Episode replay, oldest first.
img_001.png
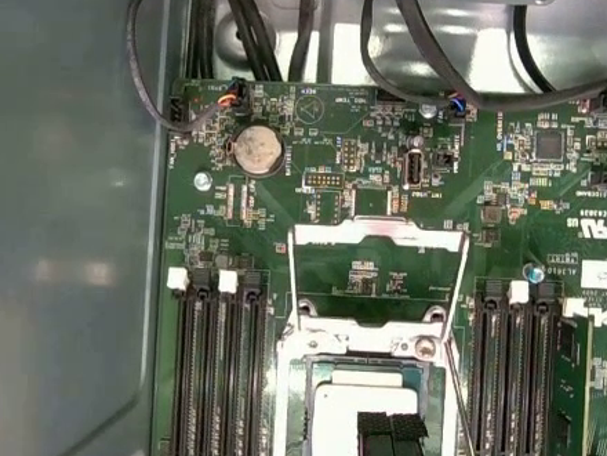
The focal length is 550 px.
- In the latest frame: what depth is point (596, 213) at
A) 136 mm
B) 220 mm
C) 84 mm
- B) 220 mm
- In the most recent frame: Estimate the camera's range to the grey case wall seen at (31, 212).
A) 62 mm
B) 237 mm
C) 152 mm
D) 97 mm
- C) 152 mm
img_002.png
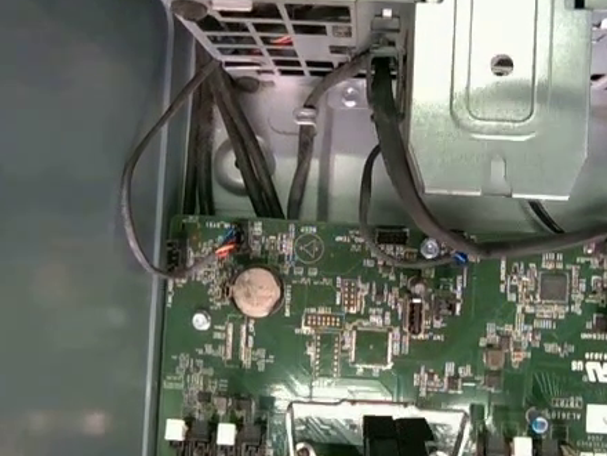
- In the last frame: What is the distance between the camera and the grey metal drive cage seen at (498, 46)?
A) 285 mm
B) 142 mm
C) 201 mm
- B) 142 mm
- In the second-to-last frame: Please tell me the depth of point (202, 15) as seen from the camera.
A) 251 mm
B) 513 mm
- A) 251 mm
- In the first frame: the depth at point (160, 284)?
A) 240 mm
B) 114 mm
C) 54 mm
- A) 240 mm
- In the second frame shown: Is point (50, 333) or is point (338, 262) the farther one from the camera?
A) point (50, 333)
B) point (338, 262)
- B) point (338, 262)
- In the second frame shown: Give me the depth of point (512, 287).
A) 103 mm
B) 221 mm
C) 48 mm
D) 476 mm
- B) 221 mm
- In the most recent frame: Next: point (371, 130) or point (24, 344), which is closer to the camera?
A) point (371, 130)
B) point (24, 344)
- B) point (24, 344)
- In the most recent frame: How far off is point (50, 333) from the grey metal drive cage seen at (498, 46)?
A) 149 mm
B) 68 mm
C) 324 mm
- A) 149 mm
